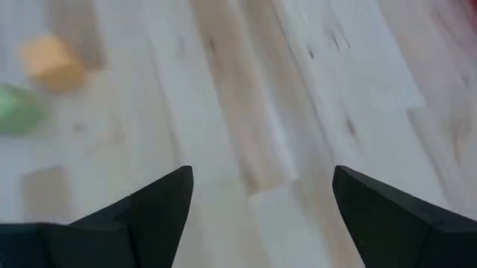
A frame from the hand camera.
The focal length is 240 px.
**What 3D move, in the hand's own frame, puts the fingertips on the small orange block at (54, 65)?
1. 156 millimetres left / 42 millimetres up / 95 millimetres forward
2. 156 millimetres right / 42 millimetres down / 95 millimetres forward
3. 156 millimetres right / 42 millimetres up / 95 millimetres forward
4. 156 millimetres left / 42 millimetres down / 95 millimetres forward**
1

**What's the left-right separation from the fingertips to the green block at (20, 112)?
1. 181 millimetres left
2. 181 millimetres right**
1

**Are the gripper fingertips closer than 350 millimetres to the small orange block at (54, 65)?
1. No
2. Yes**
2

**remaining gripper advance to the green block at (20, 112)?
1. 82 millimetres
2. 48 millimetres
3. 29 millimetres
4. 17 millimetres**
1

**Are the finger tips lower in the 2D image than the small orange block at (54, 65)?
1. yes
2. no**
1

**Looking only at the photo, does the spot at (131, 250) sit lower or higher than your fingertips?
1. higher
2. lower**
2

